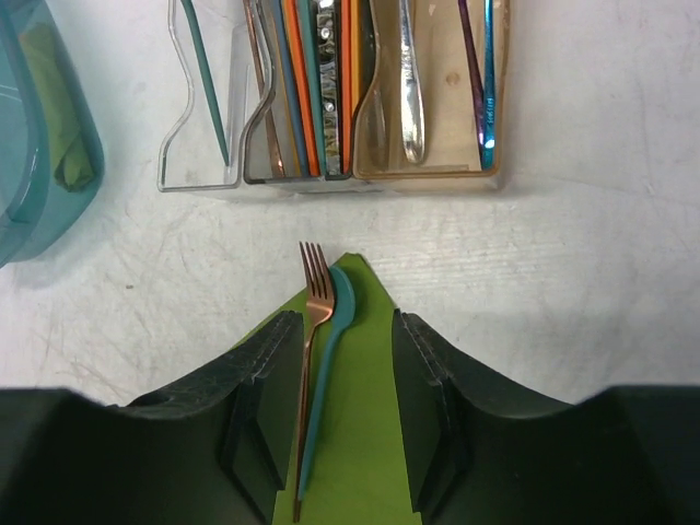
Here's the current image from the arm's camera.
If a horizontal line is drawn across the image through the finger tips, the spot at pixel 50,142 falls above it.
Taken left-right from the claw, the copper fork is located 0.7 in left.
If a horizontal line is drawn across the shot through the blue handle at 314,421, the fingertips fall above it.
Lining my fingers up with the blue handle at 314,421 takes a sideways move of 0.9 in left.
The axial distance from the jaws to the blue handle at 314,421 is 1.3 in.
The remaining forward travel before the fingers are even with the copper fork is 4.4 in.
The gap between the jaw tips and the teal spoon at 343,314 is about 6.4 in.
